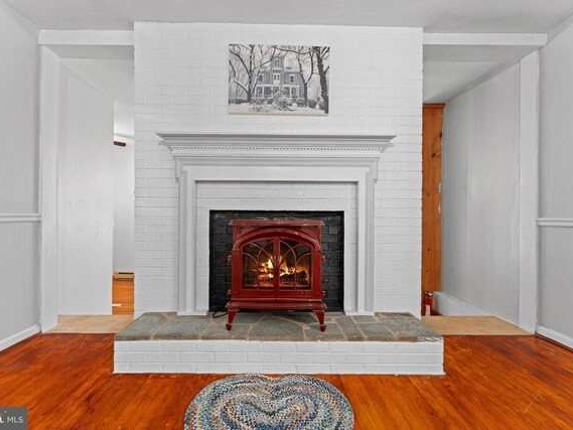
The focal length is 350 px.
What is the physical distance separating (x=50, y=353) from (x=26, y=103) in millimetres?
1851

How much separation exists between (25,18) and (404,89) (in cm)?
293

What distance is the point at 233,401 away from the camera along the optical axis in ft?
5.82

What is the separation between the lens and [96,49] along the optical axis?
2.88 m

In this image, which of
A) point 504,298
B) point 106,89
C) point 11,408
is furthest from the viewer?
point 106,89

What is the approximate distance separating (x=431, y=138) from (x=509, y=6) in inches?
74.5

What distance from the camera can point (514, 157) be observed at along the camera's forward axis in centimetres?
315

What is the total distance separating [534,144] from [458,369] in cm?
199

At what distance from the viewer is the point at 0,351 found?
2354 millimetres

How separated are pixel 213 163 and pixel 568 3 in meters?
2.72

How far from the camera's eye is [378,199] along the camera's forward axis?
2797mm

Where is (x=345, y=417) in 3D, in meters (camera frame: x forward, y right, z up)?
(1.66, 0.28, -0.95)

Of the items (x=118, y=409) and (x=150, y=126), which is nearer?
(x=118, y=409)

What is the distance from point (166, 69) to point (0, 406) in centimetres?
235

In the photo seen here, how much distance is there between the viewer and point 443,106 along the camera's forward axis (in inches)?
169

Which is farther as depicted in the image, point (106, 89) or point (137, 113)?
point (106, 89)

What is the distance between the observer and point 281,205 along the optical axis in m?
2.76

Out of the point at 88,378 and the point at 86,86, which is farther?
the point at 86,86

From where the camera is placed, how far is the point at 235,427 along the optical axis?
5.15ft

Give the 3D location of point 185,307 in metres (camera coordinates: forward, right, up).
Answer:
(2.63, -0.76, -0.70)

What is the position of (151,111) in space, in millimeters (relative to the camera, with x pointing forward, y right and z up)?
(2719, -1049, 805)

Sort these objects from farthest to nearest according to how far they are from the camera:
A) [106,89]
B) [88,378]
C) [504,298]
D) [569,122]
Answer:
[106,89]
[504,298]
[569,122]
[88,378]

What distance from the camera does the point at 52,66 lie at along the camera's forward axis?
9.32 feet
